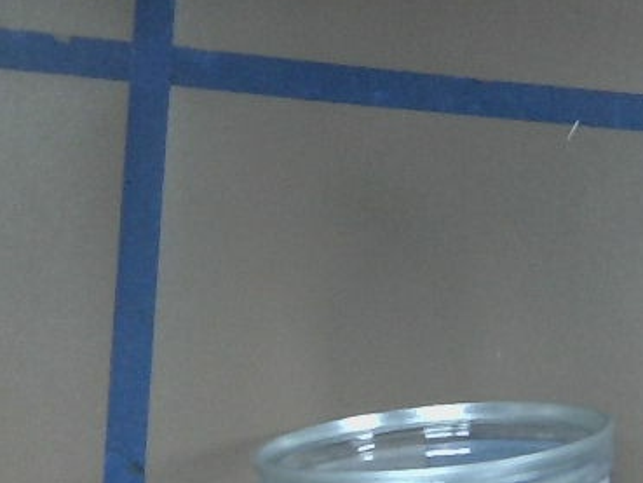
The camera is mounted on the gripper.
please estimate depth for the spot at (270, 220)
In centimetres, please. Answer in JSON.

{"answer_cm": 20.8}

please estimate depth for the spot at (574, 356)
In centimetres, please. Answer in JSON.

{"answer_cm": 20.8}

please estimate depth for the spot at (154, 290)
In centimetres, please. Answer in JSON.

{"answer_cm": 20.6}

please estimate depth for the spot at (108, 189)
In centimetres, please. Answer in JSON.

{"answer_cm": 20.8}

